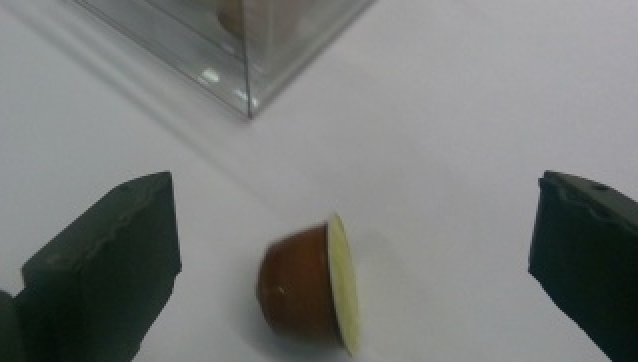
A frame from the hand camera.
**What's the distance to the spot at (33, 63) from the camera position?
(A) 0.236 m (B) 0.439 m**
A

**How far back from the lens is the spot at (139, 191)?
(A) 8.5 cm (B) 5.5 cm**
A

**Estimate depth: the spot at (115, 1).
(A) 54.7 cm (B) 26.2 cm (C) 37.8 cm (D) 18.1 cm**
B

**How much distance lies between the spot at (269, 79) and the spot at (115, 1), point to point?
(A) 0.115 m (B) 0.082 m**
A

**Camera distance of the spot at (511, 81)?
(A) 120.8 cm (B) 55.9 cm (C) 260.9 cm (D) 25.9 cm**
D

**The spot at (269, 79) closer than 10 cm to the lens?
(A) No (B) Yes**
A

